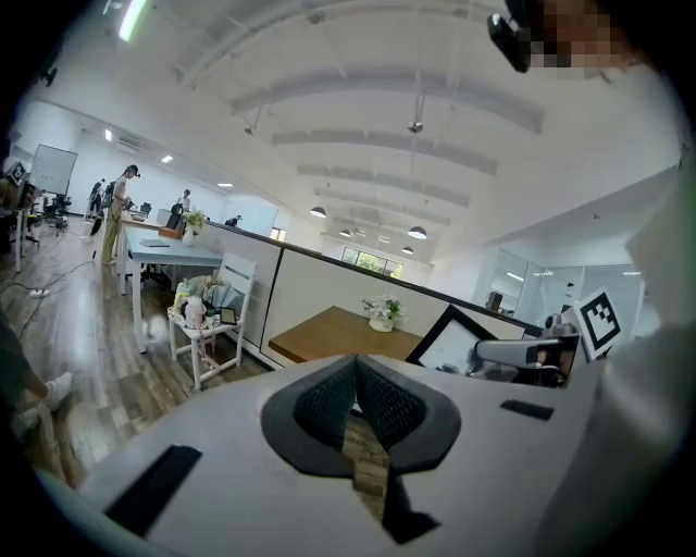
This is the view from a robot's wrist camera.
> Compute the depth difference, the surface at (241, 249) minus the surface at (435, 317). Answer in a sentence.
The difference in camera distance, the surface at (241, 249) minus the surface at (435, 317), is 0.35 m.
> which of the surface at (261, 338) and the surface at (438, 239) does the camera see from farther away
Answer in a sentence.
Between the surface at (261, 338) and the surface at (438, 239), the object deeper in the scene is the surface at (438, 239).
> For the surface at (318, 214) and the surface at (481, 259), whose distance to the camera is larger? Answer in a sentence.
In this photo, of the surface at (318, 214) and the surface at (481, 259), the more distant one is the surface at (318, 214).
> The surface at (234, 230) — depth? Answer in a sentence.
Measured from the camera, the surface at (234, 230) is 1.29 m away.
> Let me check the distance from the surface at (318, 214) to the surface at (261, 338). Answer in a sentence.
The 3D distance between the surface at (318, 214) and the surface at (261, 338) comes to 4.04 m.
> Judging from the image, how far is the surface at (241, 249) from the surface at (438, 239)? Answer in a sentence.
Taking depth into account, the surface at (241, 249) and the surface at (438, 239) are 5.58 m apart.
> I need the actual distance from the surface at (481, 259) to the surface at (435, 317), not the on-screen one. Answer in a sentence.
A string stretched from the surface at (481, 259) to the surface at (435, 317) would measure 2.95 m.
